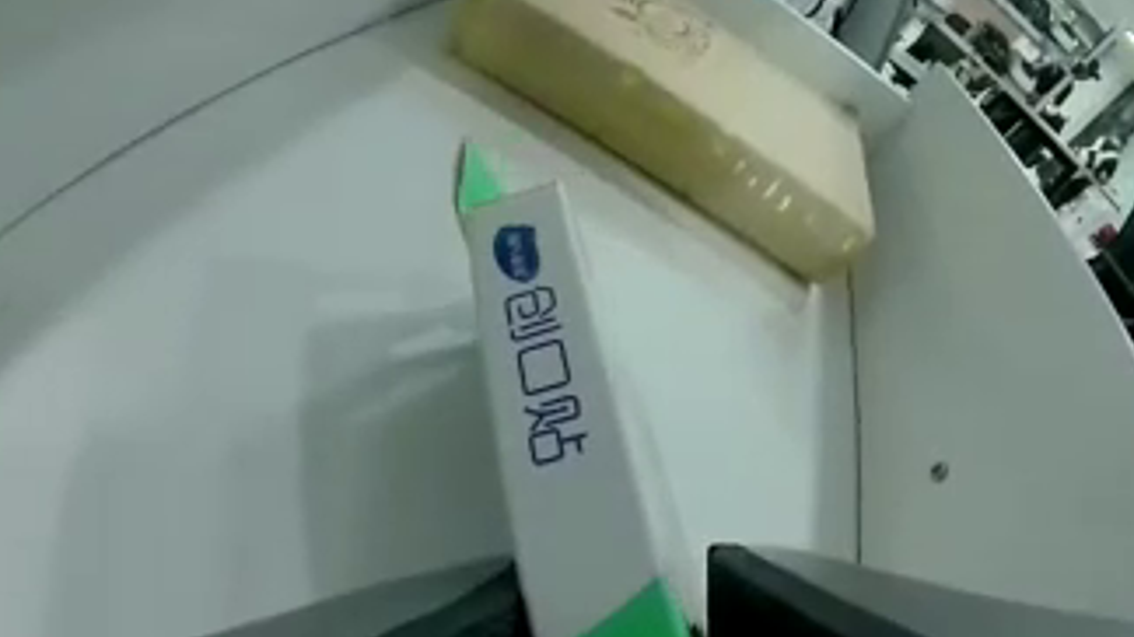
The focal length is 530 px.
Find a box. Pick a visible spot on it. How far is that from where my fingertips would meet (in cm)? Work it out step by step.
Where the fingertips would meet: pixel (651, 548), depth ≈ 11.0 cm
Box: pixel (547, 435), depth ≈ 9.0 cm
Forward = object depth - fingertip depth = 9.0 - 11.0 = -2.0 cm
Right of the fingertips ≈ -2.0 cm
Down from the fingertips ≈ -3.1 cm
Straight-line distance = sqrt(forward^2 + right^2 + down^2) = sqrt((-2.0)^2 + (-2.0)^2 + (-3.1)^2) = 4.2 cm
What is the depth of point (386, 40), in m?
0.220
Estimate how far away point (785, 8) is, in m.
0.310
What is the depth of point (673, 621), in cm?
7.6
